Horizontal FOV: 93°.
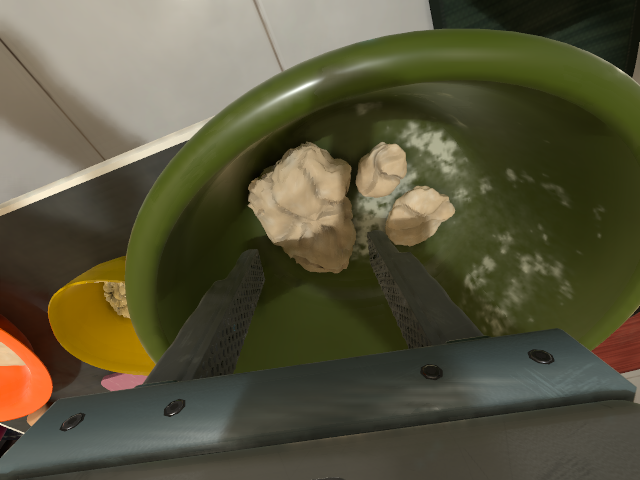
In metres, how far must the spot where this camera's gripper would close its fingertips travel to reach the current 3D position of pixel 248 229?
0.060

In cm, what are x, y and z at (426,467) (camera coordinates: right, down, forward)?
(1.7, 3.6, 4.8)

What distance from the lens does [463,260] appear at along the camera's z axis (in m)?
0.252

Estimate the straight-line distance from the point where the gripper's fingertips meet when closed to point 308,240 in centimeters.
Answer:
1.3

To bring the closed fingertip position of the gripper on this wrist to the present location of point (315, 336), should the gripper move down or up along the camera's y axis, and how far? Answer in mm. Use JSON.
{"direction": "down", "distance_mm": 72}

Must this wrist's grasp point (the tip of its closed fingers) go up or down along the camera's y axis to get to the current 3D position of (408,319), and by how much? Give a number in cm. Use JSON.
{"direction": "down", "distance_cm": 2.0}

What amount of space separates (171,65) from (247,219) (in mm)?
300

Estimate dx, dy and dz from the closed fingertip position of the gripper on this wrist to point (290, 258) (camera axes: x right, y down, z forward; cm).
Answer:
(-2.2, 0.5, 5.2)

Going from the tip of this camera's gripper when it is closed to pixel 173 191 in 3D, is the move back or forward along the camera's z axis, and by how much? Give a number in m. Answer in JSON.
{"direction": "back", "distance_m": 0.111}

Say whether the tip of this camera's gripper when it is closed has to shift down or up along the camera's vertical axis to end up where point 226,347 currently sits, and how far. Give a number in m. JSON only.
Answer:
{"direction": "down", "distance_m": 0.033}

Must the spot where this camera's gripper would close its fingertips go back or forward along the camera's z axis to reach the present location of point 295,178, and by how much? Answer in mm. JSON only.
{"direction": "back", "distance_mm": 23}

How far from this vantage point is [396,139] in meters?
0.203

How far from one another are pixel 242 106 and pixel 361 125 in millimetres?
126

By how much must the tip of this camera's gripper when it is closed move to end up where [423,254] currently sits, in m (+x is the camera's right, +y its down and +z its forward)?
(0.095, 0.002, 0.060)

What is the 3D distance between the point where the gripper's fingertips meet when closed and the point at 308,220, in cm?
2.5

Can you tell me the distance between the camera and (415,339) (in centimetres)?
11.2

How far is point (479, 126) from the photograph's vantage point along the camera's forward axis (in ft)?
0.567

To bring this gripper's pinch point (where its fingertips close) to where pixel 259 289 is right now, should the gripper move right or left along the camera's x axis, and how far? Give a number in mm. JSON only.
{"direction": "left", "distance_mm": 35}

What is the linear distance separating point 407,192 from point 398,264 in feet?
0.309

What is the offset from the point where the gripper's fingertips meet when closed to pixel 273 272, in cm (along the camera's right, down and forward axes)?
(-3.6, 1.7, 5.3)
